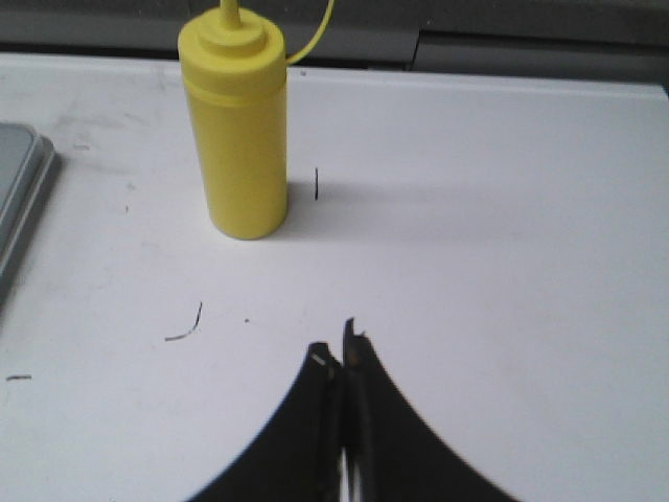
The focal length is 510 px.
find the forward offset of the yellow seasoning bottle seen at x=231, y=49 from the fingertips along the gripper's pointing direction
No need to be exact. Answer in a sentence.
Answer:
The forward offset of the yellow seasoning bottle seen at x=231, y=49 from the gripper's fingertips along the gripper's pointing direction is 8 inches.
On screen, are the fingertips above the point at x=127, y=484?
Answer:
Yes.
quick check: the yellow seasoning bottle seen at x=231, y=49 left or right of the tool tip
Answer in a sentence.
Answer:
To grasp the yellow seasoning bottle seen at x=231, y=49, the jaws have to slide left.
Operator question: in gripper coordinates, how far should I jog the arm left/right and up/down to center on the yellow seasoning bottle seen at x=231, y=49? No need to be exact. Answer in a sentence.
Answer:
The in-plane displacement from the gripper axis to the yellow seasoning bottle seen at x=231, y=49 amounts to 2 inches to the left and 3 inches up.
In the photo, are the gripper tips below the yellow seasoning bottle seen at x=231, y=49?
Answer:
Yes.
